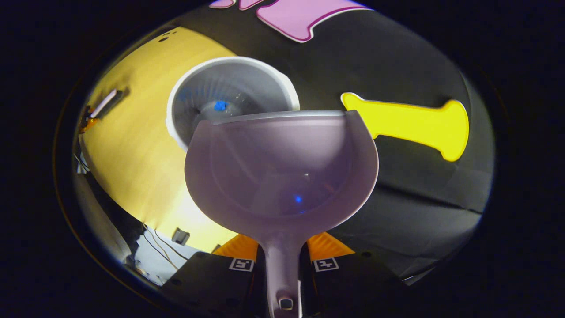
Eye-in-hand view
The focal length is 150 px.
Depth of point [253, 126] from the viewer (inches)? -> 6.6 in from the camera.
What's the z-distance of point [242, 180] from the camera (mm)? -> 171 mm, roughly.
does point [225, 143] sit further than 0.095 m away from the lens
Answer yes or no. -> yes
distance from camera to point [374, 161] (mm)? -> 126 mm, roughly.
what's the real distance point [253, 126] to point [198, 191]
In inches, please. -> ~4.2 in
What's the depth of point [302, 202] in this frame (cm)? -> 15.6 cm.
